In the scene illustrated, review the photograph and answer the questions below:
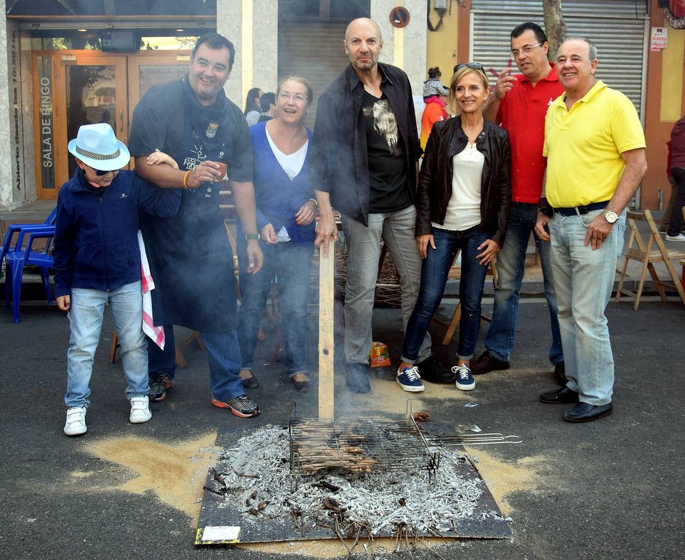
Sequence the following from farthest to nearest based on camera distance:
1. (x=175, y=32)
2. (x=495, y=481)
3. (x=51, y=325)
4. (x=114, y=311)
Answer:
(x=175, y=32) > (x=51, y=325) > (x=114, y=311) > (x=495, y=481)

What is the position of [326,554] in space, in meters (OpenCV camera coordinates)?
(-0.06, 1.05, 2.56)

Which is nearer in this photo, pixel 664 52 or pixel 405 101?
pixel 405 101

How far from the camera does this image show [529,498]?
2.99 metres

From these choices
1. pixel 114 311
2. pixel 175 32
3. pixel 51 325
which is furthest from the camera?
pixel 175 32

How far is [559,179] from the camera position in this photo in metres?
3.81

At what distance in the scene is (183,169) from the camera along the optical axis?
372 centimetres

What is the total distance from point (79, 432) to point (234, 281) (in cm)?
119

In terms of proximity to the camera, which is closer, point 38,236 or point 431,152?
point 431,152

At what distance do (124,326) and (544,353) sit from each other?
3105 mm

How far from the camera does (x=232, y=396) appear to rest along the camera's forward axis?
155 inches

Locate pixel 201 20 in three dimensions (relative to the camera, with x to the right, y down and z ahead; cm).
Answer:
(-238, -438, 1136)

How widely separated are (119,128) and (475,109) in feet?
31.1

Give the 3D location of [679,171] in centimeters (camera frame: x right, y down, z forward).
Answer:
(512, -165, 1019)

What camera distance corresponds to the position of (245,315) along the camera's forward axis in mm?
4344

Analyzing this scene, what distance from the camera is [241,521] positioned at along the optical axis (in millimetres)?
2725

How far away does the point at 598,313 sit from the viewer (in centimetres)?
377

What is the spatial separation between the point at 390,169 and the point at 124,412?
7.06 ft

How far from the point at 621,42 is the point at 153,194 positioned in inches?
460

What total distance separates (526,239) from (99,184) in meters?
2.68

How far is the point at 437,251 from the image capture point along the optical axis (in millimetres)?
4230

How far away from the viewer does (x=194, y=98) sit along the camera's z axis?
3.67 meters
